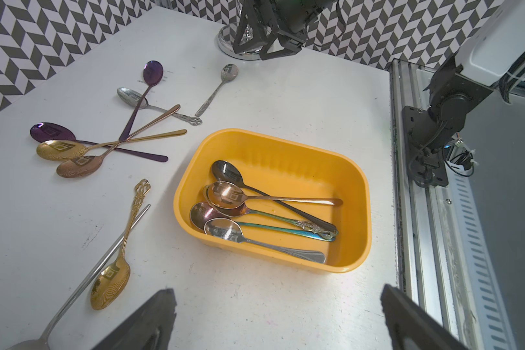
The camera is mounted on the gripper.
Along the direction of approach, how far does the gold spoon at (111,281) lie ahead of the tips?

4.2 in

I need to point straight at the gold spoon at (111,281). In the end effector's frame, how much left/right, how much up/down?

Left 7.0 in and down 5.3 in

